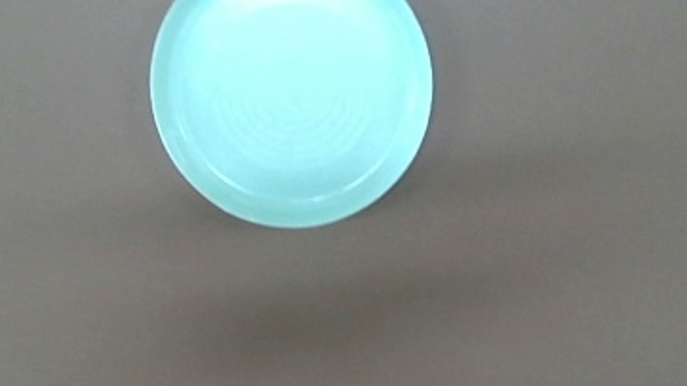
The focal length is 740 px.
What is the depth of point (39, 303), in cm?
54.2
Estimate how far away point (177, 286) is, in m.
0.54
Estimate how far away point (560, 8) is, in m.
0.48
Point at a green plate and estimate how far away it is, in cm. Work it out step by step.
Pixel: (292, 73)
Endpoints: (151, 84), (431, 84)
Size in the image = 431 − 151 = 280 px
True size ≈ 18.4 cm
Depth = focal length × true size / size in the image = 740 × 18.4 / 280 = 48.6 cm
